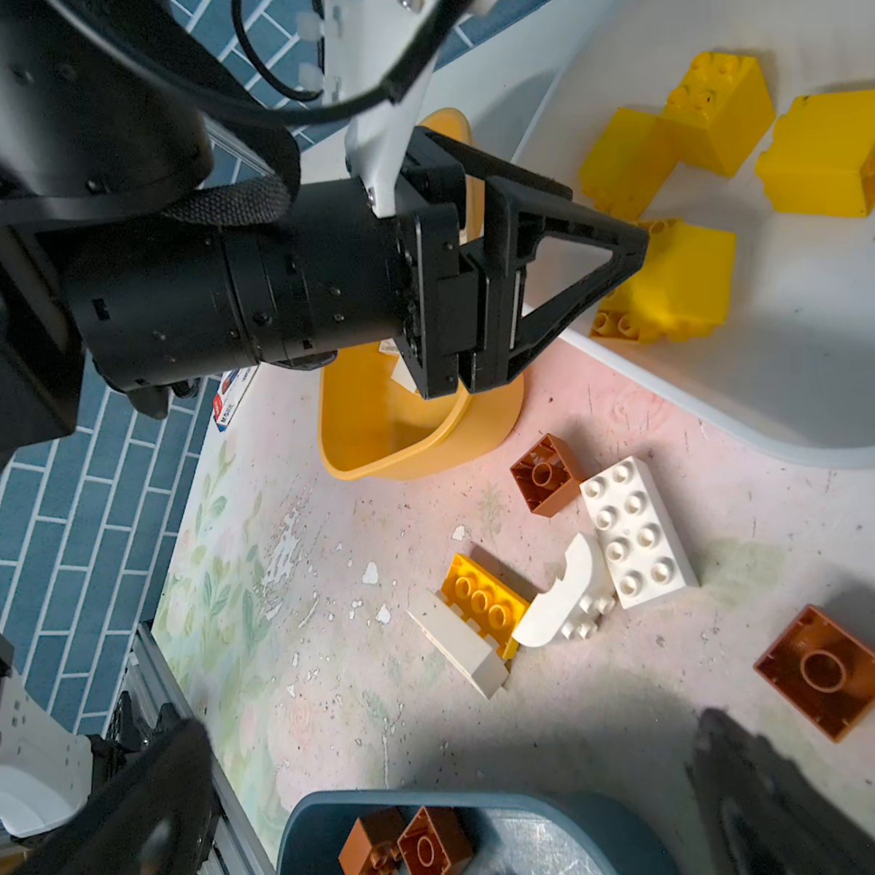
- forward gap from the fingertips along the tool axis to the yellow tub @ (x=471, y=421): 20.6 centimetres
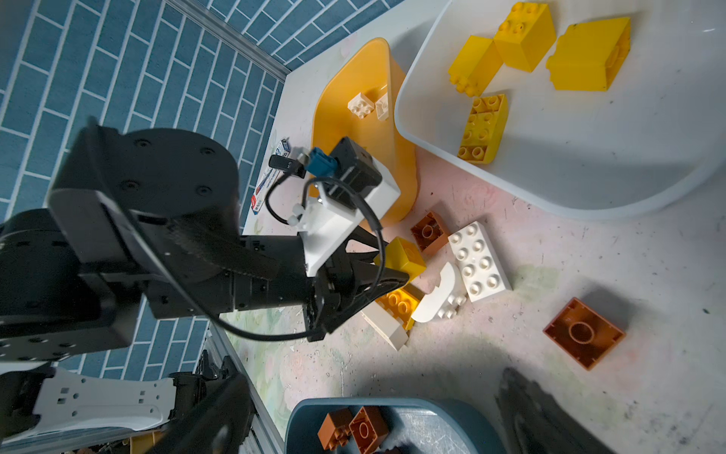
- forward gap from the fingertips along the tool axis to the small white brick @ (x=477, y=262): 13.3 centimetres
